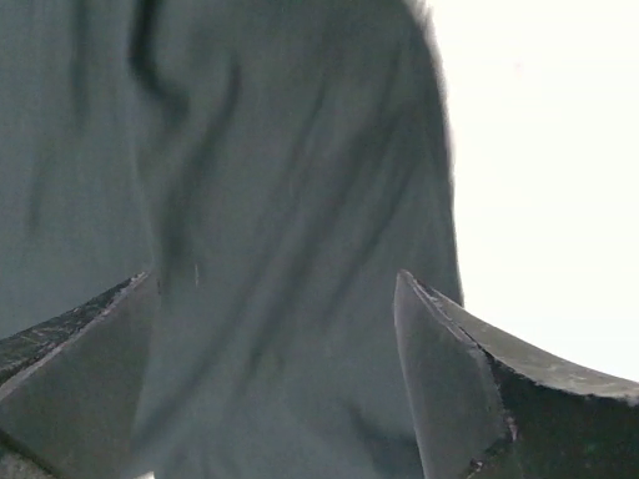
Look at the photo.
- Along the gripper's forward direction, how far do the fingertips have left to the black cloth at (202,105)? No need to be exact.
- The forward distance from the fingertips along the approach axis to the black cloth at (202,105) is 0.11 metres.
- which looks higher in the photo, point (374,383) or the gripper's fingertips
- The gripper's fingertips are higher in the photo.
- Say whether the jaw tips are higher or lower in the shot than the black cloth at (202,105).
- The jaw tips are lower in the shot.
